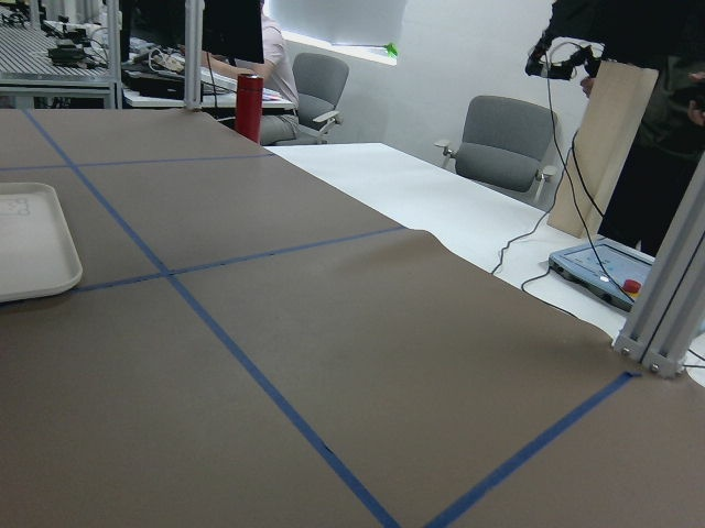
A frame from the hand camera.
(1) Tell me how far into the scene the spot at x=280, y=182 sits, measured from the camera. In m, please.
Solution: 0.943 m
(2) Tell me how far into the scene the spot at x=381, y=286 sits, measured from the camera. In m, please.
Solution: 0.644 m
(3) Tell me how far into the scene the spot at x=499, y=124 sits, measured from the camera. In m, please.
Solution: 2.582 m
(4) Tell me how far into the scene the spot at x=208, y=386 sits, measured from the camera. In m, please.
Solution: 0.436 m
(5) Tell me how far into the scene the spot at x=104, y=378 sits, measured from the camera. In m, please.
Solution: 0.424 m
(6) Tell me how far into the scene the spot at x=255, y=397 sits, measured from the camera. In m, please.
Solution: 0.432 m
